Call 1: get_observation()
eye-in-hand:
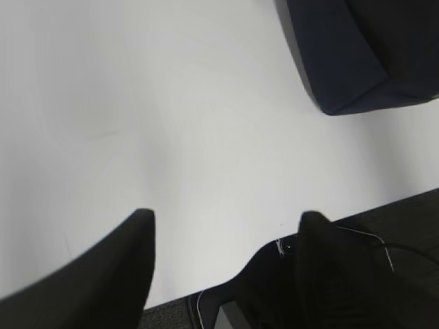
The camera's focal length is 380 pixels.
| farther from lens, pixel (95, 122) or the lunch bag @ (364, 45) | Pixel (95, 122) |
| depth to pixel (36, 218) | 15 in |
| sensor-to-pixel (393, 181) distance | 16 in |
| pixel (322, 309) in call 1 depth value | 4 in |
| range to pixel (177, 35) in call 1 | 16 in |
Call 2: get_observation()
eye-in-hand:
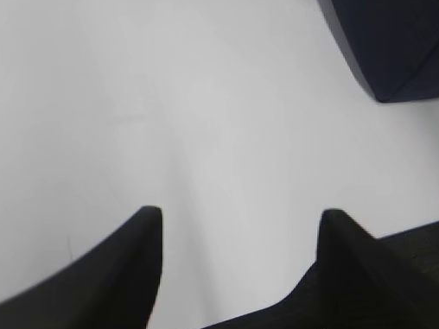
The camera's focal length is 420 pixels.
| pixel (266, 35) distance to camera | 16 in |
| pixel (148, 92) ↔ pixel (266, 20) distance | 6 in |
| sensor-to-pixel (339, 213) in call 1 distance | 16 in |
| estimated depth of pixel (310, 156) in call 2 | 14 in |
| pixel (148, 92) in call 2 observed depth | 15 in |
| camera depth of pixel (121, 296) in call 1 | 3 in |
